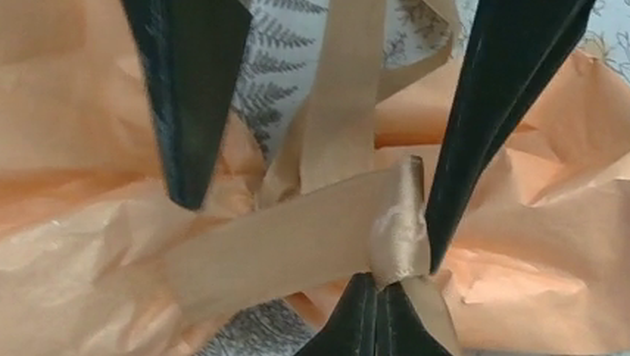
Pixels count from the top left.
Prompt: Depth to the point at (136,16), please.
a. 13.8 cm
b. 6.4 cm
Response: a.

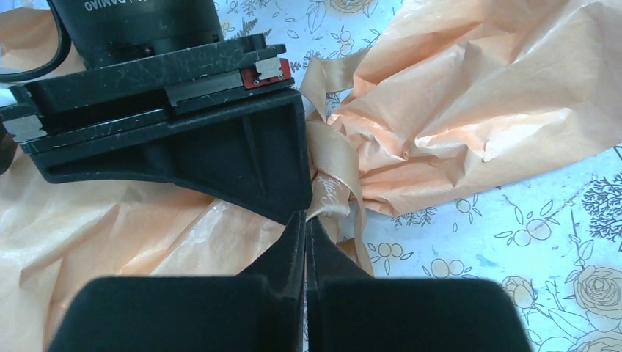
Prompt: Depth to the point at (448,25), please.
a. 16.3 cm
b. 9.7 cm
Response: a.

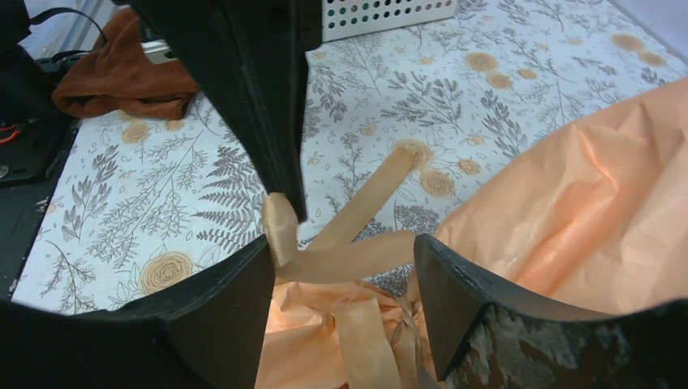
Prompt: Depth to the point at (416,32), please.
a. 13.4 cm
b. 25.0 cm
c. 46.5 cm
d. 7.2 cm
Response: c.

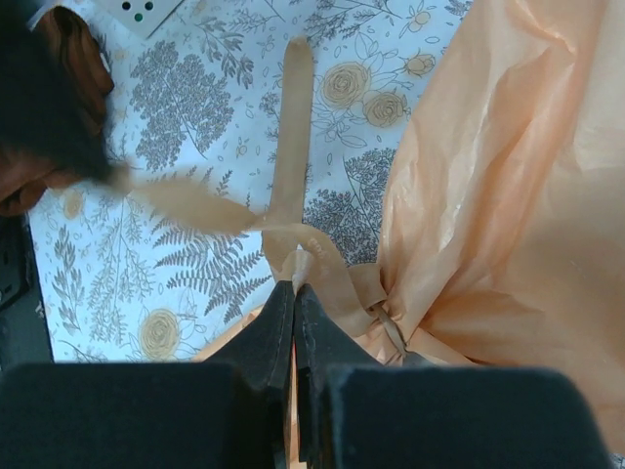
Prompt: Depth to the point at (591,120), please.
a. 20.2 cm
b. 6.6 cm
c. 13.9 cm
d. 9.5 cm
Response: c.

